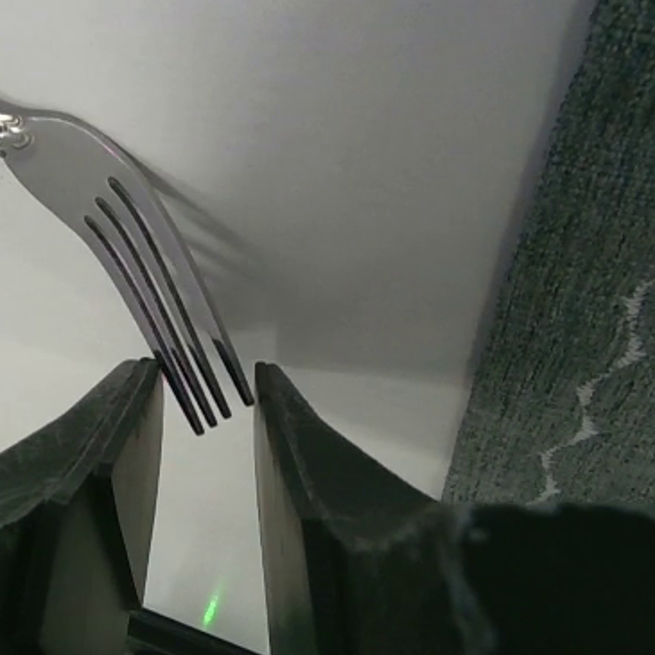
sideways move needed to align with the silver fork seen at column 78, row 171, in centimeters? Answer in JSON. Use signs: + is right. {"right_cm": -2.4}
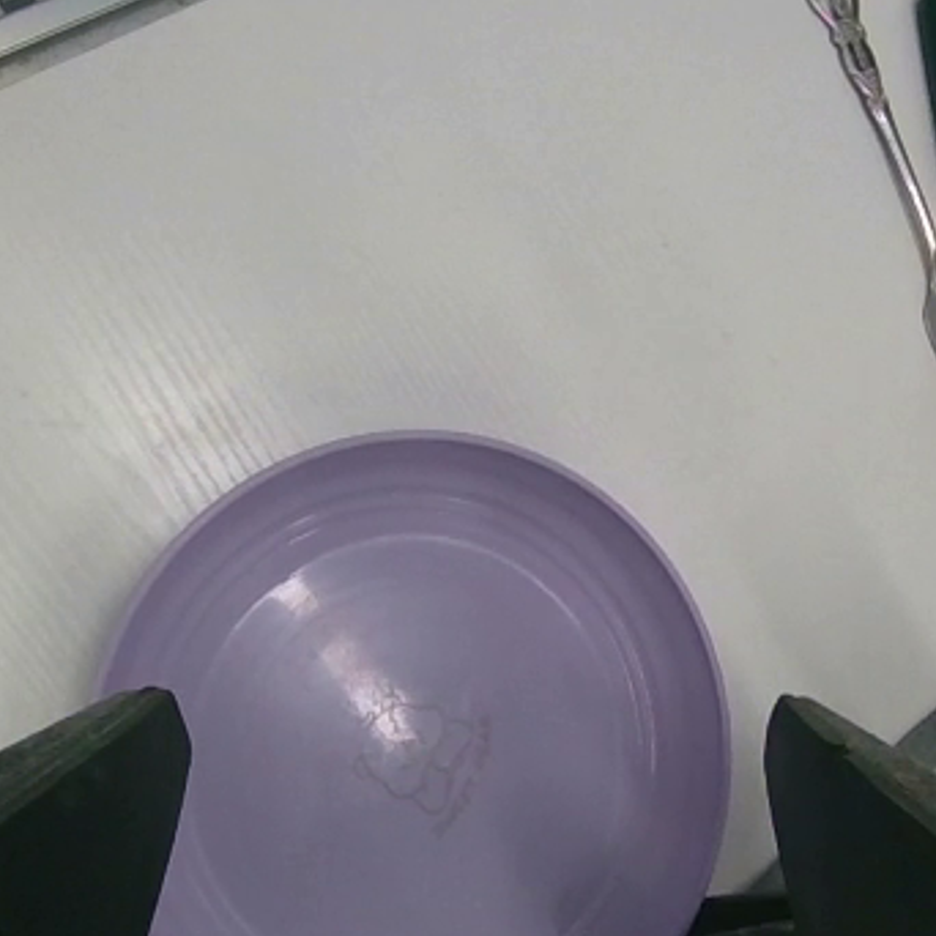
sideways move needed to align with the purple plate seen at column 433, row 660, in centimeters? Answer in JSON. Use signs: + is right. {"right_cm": -1.9}
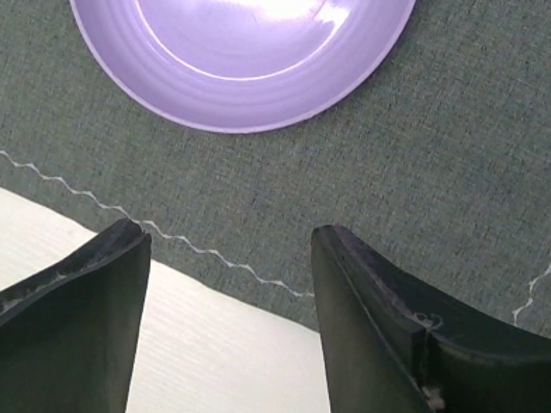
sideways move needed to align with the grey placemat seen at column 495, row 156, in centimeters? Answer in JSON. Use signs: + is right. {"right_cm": 14.5}
